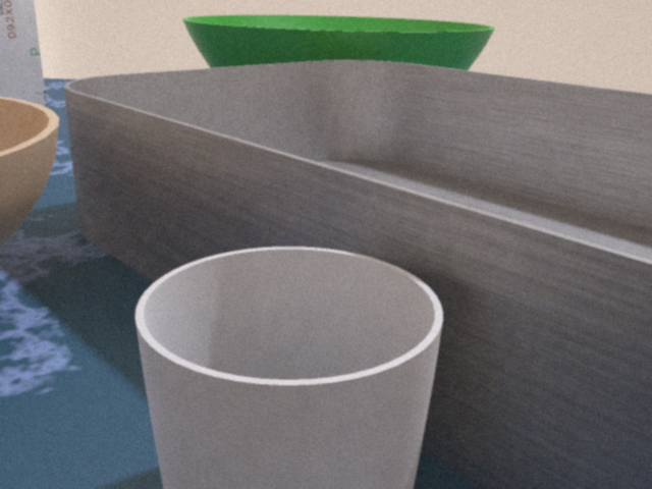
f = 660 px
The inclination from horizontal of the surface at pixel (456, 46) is 65 deg.
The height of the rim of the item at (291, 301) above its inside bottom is 1.7 inches.
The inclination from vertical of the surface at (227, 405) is 2 deg.
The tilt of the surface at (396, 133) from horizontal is 90 deg.
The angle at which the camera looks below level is 21 deg.
